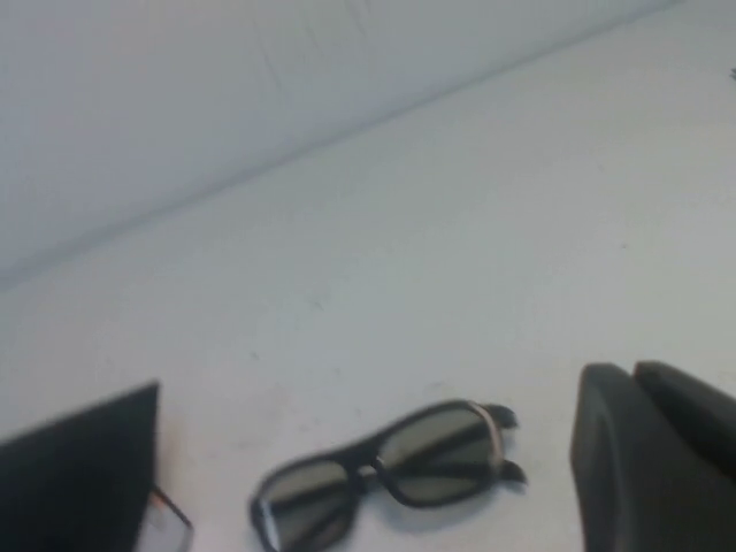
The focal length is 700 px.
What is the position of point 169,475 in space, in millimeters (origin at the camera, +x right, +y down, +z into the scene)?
(-128, 121, 458)

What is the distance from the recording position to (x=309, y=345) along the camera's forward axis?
49.2 centimetres

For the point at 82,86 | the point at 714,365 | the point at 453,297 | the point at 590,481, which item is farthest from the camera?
the point at 82,86

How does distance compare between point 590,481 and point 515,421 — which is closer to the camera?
point 590,481

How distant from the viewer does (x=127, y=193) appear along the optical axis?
0.756m

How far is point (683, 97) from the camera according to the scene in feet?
1.758

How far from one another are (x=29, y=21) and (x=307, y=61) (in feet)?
0.823

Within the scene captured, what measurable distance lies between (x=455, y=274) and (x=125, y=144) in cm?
41.1

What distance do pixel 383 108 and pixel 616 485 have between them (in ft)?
2.135

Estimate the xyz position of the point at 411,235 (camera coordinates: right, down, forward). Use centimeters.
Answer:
(3.6, -4.4, 55.3)

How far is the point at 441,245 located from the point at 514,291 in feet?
0.316

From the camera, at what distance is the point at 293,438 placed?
0.422 meters

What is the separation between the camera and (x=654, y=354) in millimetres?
359

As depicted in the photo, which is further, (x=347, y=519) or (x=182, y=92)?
(x=182, y=92)

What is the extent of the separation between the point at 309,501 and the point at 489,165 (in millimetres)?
339

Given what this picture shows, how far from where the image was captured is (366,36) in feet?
2.181

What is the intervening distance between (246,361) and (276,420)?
0.283ft

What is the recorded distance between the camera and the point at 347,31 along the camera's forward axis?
66.0 cm

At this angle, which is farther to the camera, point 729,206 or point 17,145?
point 17,145

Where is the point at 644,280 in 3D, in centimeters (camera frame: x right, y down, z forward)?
(15.8, -0.6, 39.9)

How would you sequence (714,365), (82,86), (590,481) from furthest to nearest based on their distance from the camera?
(82,86) > (714,365) > (590,481)

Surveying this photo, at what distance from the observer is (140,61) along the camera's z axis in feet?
2.160

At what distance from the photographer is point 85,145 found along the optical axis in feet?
2.346
